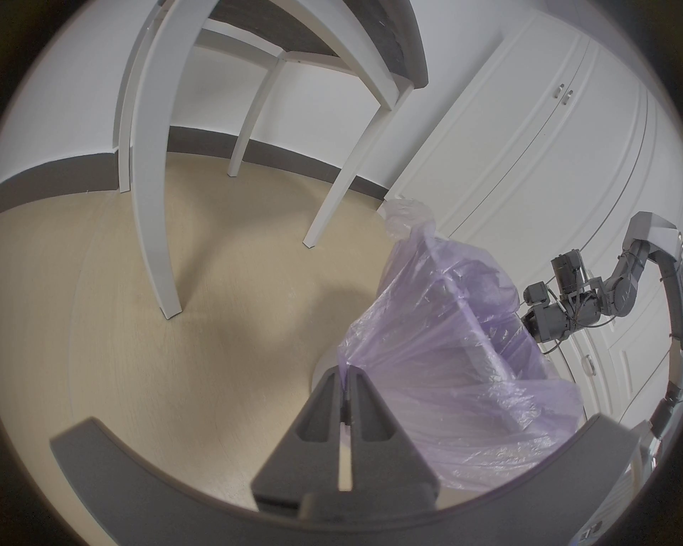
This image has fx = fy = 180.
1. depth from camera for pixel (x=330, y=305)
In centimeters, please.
36.9 centimeters.
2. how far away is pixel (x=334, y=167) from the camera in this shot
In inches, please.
33.7 inches.
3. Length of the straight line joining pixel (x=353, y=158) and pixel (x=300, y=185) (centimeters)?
45.8 centimeters.
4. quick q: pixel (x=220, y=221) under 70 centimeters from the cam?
Yes.
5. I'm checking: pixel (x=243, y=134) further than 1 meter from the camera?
No.
